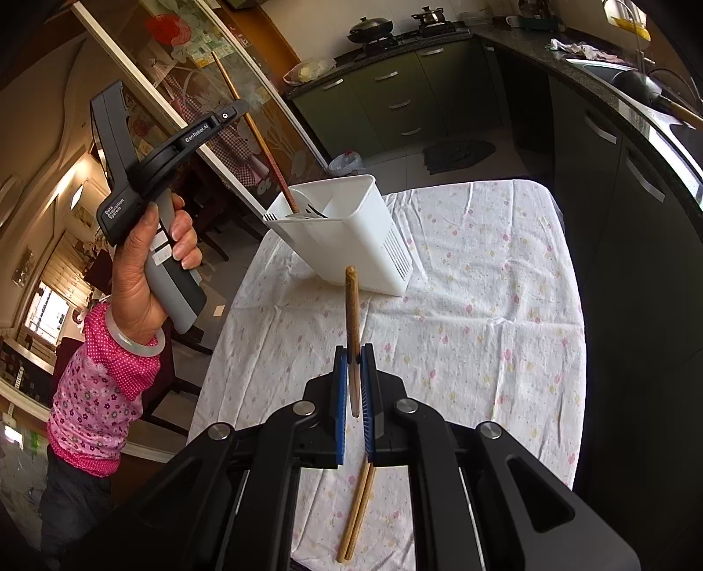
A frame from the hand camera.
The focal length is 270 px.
> Which has the larger depth value, the spot at (382, 291) or the spot at (155, 139)?
the spot at (155, 139)
> Between the spot at (295, 108) and the spot at (249, 196), which is nearer the lens?
the spot at (249, 196)
> From the camera's viewpoint, is the spot at (309, 337) closer in than the spot at (251, 282)?
yes
> what's the real distance the spot at (173, 96) to the spot at (382, 291)
122.5 centimetres
> What is the distance between the camera and the spot at (173, 96)?
75.3 centimetres
